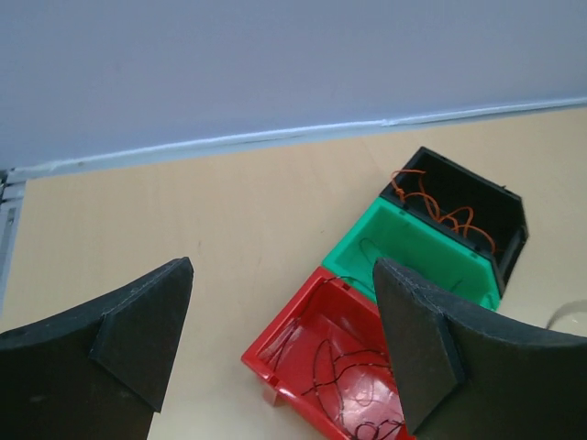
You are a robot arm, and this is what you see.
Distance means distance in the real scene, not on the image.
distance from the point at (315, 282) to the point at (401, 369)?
233 mm.
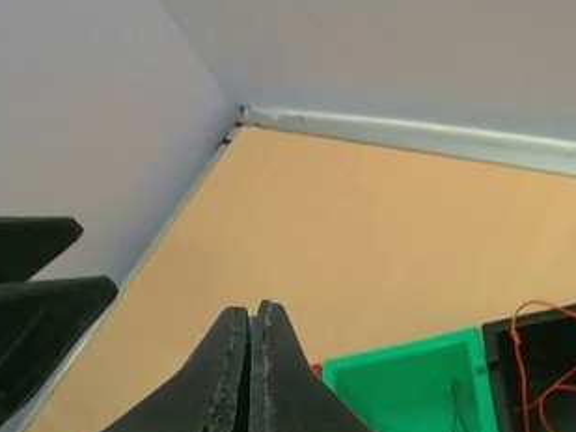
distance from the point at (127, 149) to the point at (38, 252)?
427 mm.
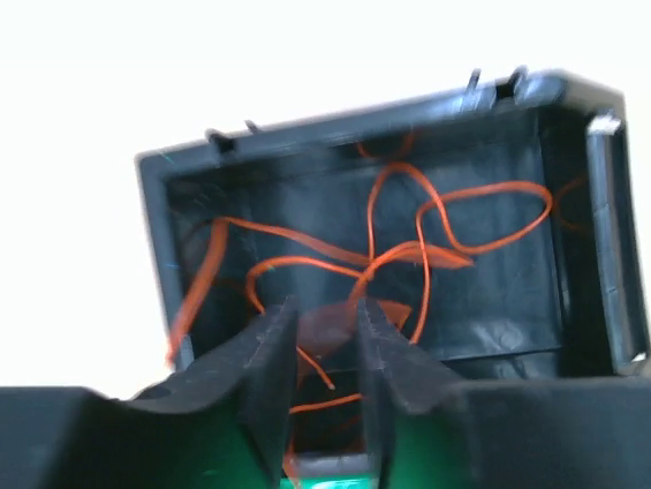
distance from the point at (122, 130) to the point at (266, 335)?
180 mm.
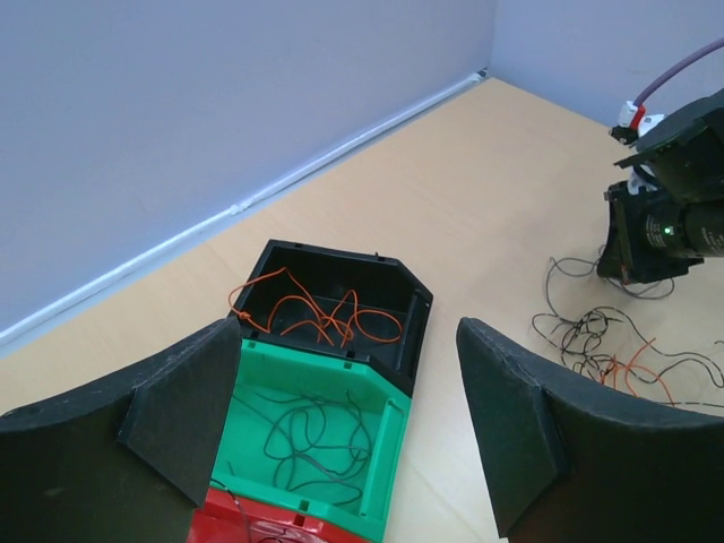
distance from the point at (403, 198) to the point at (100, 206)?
371 mm.
